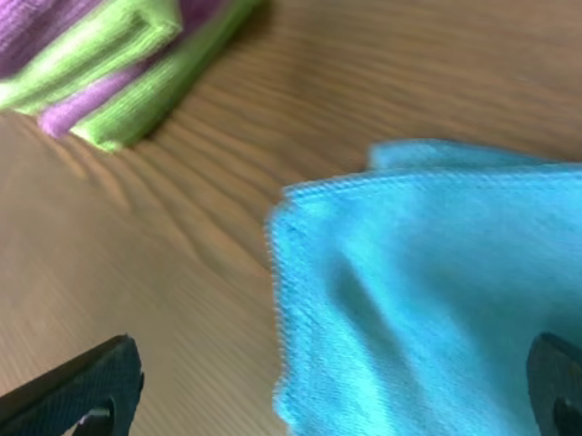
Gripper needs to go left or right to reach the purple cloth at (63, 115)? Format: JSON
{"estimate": "left"}
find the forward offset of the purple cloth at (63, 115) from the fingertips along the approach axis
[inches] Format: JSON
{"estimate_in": 6.7}
